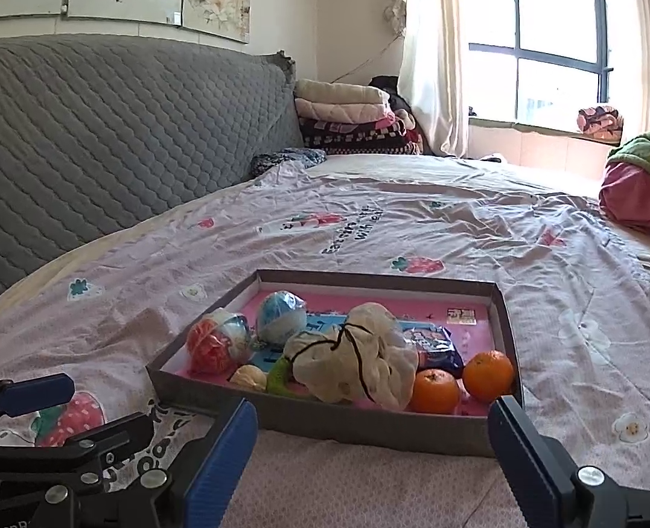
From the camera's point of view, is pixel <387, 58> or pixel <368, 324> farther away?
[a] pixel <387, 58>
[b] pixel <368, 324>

[a] pixel <387, 58>

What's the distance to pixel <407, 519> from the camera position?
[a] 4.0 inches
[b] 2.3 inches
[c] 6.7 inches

[c] 6.7 inches

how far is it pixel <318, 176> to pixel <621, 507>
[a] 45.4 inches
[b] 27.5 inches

[a] 45.4 inches

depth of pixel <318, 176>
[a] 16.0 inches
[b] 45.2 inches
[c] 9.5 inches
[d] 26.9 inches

[b] 45.2 inches

